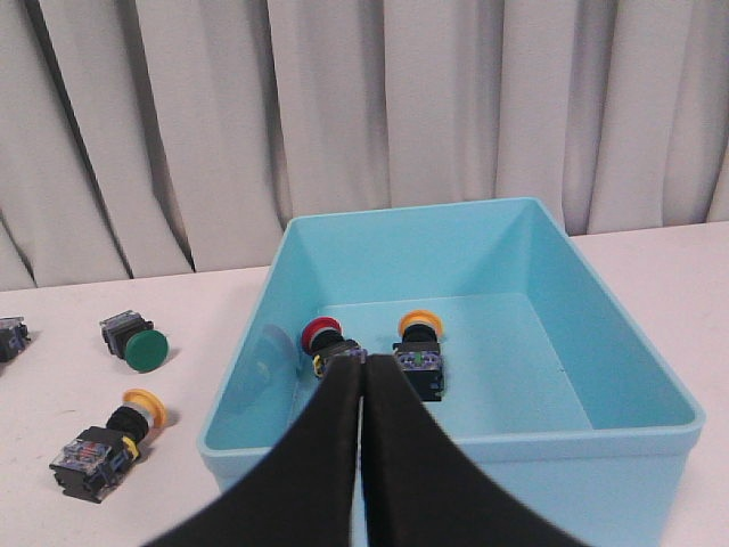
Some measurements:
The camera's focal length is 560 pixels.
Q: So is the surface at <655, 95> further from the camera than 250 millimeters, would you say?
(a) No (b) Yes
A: (b) Yes
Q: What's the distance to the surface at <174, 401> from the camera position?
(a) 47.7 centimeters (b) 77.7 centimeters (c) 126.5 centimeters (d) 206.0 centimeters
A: (a) 47.7 centimeters
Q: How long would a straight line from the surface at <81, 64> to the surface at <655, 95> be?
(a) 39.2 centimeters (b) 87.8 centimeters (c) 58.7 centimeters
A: (c) 58.7 centimeters
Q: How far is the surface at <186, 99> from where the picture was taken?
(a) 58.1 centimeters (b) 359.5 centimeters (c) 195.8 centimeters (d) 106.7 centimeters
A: (a) 58.1 centimeters
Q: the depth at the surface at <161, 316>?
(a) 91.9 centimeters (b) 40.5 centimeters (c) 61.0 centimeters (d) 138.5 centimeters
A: (c) 61.0 centimeters
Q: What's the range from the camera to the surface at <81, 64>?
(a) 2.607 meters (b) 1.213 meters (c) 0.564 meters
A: (c) 0.564 meters
